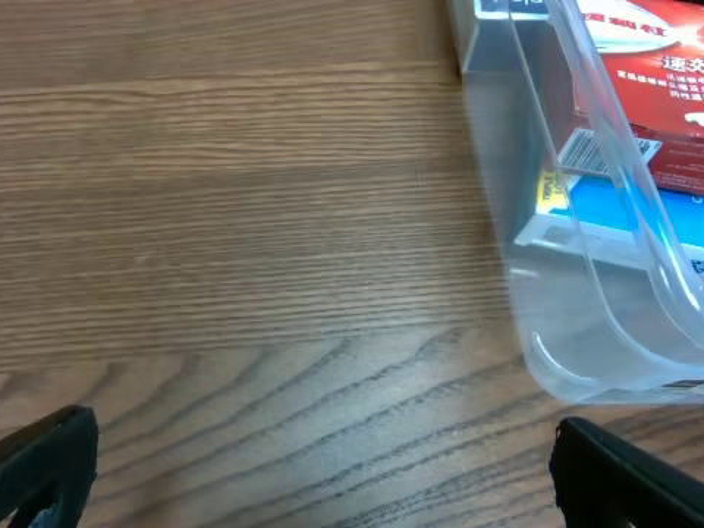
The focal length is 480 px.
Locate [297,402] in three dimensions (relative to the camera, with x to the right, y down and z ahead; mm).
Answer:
(-22, 54, 183)

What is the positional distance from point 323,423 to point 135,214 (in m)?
0.13

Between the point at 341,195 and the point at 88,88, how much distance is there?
15.3 centimetres

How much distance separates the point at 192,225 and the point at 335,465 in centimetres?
12.1

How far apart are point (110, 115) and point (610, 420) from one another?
273 mm

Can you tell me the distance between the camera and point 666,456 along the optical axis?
0.613ft

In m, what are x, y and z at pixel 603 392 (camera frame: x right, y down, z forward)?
(0.098, 0.050, 0.191)

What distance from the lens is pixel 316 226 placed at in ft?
0.72

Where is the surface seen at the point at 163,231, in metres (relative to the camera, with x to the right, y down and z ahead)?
(-0.087, -0.015, 0.213)

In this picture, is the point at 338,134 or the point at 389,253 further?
the point at 338,134

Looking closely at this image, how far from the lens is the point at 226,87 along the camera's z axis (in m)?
0.26

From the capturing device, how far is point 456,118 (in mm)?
260

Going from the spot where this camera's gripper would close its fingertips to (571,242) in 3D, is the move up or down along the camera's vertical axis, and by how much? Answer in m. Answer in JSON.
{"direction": "up", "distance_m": 0.043}

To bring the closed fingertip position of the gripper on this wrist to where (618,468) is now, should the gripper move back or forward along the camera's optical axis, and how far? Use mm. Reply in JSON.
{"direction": "back", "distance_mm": 18}

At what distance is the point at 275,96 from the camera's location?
25.8 centimetres

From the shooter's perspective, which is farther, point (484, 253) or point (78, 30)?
point (78, 30)

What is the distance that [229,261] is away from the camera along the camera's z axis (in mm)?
209

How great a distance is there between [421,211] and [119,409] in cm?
15.6

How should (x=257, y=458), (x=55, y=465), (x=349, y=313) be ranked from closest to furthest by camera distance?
1. (x=55, y=465)
2. (x=257, y=458)
3. (x=349, y=313)

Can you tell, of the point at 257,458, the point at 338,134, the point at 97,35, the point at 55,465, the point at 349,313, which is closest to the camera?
the point at 55,465

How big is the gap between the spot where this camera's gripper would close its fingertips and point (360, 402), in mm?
93

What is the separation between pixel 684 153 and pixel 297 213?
0.15 m

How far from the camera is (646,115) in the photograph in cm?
17.9

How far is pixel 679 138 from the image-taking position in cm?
17.7

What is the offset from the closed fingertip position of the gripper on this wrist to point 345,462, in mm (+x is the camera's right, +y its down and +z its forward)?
(4, 39, 80)

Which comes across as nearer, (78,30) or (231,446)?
(231,446)

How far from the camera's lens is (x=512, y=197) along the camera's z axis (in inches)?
9.12
